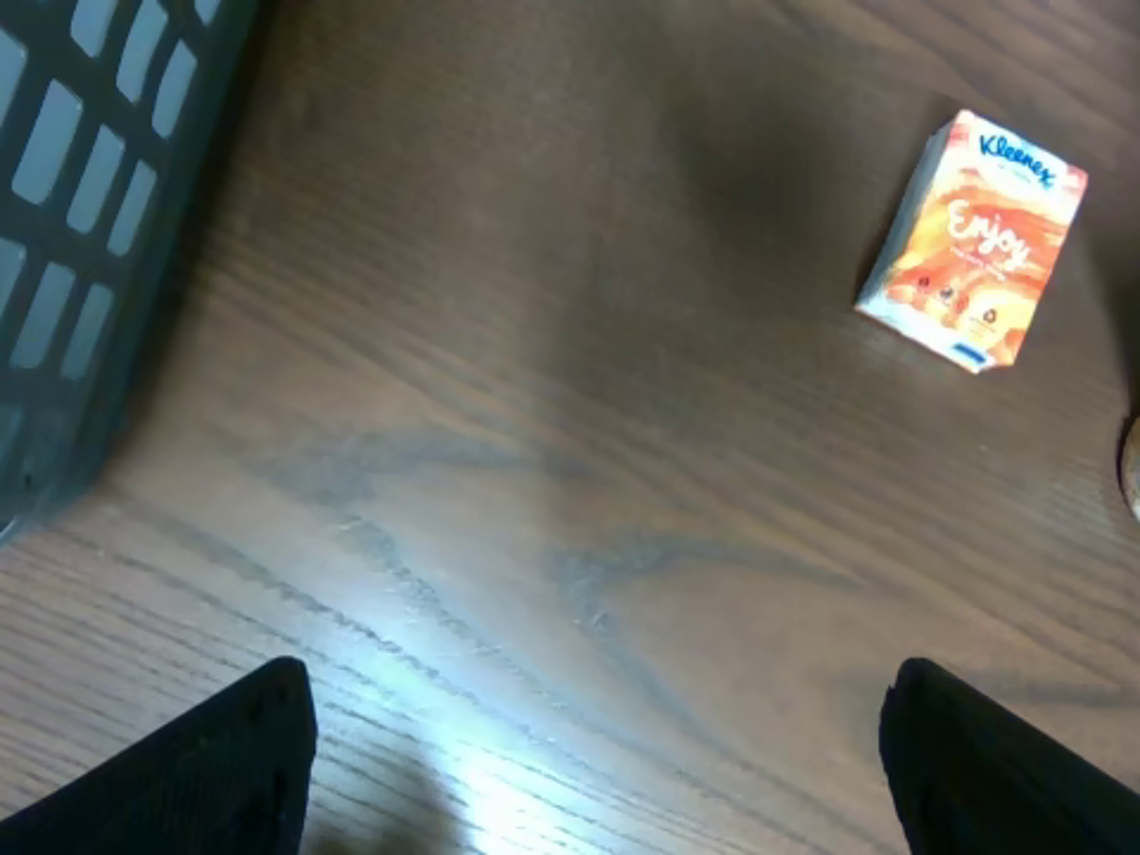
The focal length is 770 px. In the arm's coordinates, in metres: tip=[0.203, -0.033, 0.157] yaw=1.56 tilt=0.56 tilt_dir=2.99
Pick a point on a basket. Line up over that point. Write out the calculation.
Basket: pixel (43, 357)
Where the gripper would land: (548, 575)
Offset right in the image: about -0.129 m
Offset up in the image: about 0.060 m
Image right, in the arm's axes = (cos(yaw), sin(yaw)) = (cos(1.56), sin(1.56)) = (0.011, 1.000)
Image up, in the arm's axes = (-sin(yaw), cos(yaw)) = (-1.000, 0.011)
Move = offset right * image right + offset up * image up = -0.129 * (0.011, 1.000) + 0.060 * (-1.000, 0.011) = (-0.061, -0.128) m
Target = tip + move = (0.203, -0.033) + (-0.061, -0.128) = (0.142, -0.161) m
Length of the move = sqrt((-0.061)^2 + (-0.128)^2) = 0.142 m
Lined up before moving (within 0.02 m)? 0.142 >= 0.02, so no
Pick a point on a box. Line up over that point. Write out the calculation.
Box: pixel (977, 243)
Where the gripper would land: (548, 575)
Offset right in the image: about 0.137 m
Offset up in the image: about 0.108 m
Image right, in the arm's axes = (cos(yaw), sin(yaw)) = (cos(1.56), sin(1.56)) = (0.011, 1.000)
Image up, in the arm's axes = (-sin(yaw), cos(yaw)) = (-1.000, 0.011)
Move = offset right * image right + offset up * image up = 0.137 * (0.011, 1.000) + 0.108 * (-1.000, 0.011) = (-0.106, 0.138) m
Target = tip + move = (0.203, -0.033) + (-0.106, 0.138) = (0.097, 0.105) m
Length of the move = sqrt((-0.106)^2 + 0.138^2) = 0.174 m
Lined up before moving (within 0.02 m)? 0.174 >= 0.02, so no
